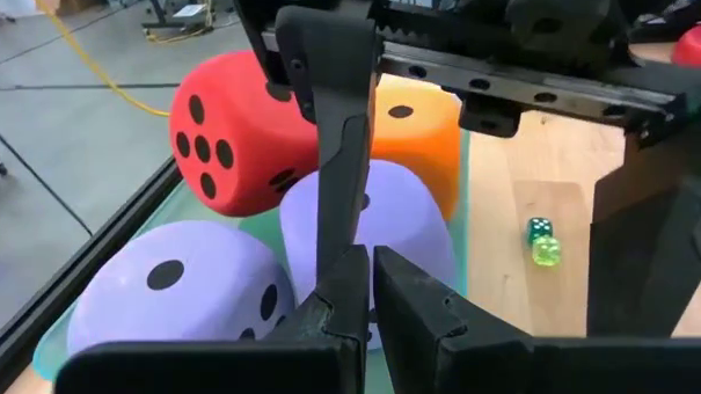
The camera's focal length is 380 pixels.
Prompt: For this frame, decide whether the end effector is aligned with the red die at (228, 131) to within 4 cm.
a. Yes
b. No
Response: b

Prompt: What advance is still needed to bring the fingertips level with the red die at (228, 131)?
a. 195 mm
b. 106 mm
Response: b

